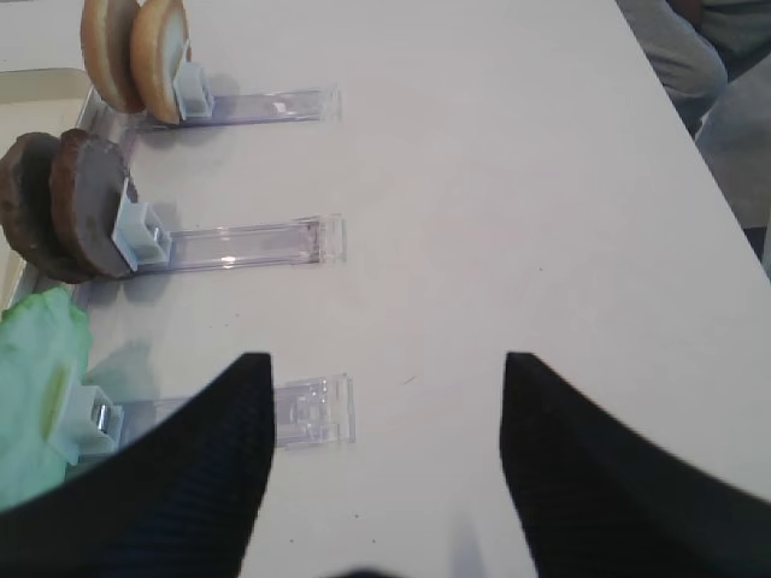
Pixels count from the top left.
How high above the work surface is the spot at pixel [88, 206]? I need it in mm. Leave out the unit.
71
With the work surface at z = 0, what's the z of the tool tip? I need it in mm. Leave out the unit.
202
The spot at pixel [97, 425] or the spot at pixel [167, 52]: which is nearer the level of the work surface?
spot at pixel [97, 425]
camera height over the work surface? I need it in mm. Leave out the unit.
315
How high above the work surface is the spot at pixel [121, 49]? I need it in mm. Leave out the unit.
77
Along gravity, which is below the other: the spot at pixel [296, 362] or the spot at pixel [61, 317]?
spot at pixel [296, 362]
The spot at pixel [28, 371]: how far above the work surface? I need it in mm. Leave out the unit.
82
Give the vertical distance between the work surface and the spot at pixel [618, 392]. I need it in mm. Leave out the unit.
0
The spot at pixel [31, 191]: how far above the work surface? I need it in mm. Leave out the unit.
81
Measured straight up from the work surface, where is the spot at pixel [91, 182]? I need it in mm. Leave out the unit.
75
